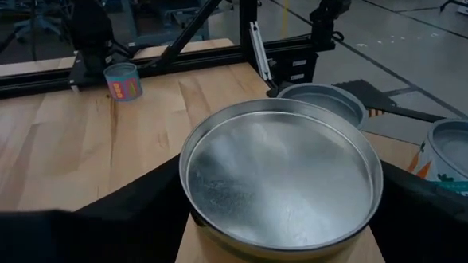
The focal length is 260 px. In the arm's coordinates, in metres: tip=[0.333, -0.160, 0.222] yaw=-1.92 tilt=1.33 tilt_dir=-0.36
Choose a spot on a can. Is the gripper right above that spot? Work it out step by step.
Can: at (457, 170)
Where the gripper would land: (280, 167)
Error right in the picture ≈ 0.106 m
Error up in the picture ≈ 0.026 m
Picture right, in the arm's axes = (cos(yaw), sin(yaw)) = (cos(-1.92), sin(-1.92)) = (-0.342, -0.940)
Picture up, in the arm's axes = (-sin(yaw), cos(yaw)) = (0.940, -0.342)
Move = error right × picture right + error up × picture up = 0.106 × (-0.342, -0.940) + 0.026 × (0.940, -0.342) = (-0.012, -0.109) m
New position = tip + move = (0.333, -0.160) + (-0.012, -0.109) = (0.321, -0.269) m
Distance to move = √((-0.012)² + (-0.109)²) = 0.110 m
Lined up (within 0.02 m)? 0.110 ≥ 0.02, so no
